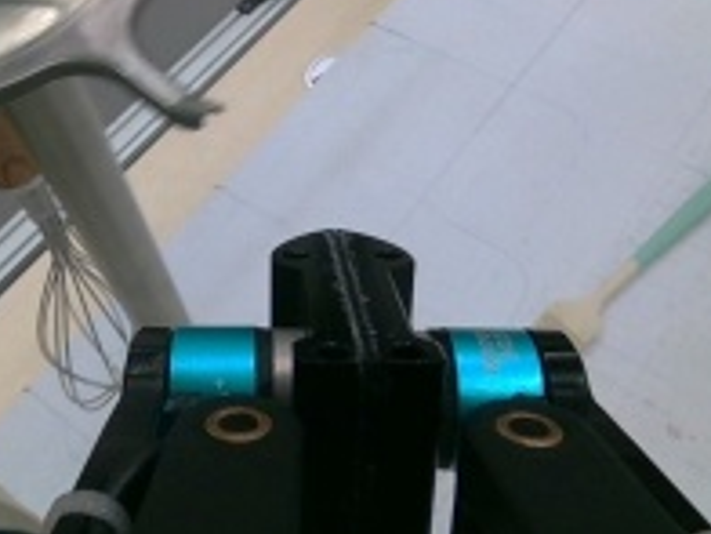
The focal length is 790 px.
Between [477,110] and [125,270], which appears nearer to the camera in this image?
[125,270]

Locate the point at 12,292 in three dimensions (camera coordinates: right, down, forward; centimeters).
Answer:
(-25.4, 1.9, 55.7)

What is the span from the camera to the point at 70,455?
1.576 ft

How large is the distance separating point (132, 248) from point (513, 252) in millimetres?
373

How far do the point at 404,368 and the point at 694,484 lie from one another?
0.44 meters

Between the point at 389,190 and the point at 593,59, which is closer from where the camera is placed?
the point at 389,190

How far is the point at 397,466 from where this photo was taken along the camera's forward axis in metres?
0.09

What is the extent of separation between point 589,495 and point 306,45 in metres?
0.63

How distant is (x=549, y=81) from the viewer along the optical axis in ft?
2.05

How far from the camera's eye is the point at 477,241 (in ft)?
1.81

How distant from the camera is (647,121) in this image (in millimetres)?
603

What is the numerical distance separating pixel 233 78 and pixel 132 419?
59.1 cm

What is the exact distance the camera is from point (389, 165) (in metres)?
0.59

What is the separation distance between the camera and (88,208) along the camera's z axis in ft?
0.64

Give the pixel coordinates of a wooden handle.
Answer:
(5, 154)

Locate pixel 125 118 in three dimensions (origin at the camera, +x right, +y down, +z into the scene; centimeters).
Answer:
(-42.7, -27.5, 141.2)

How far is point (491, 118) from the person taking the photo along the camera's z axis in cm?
60.8

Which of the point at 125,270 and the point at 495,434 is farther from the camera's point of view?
the point at 125,270
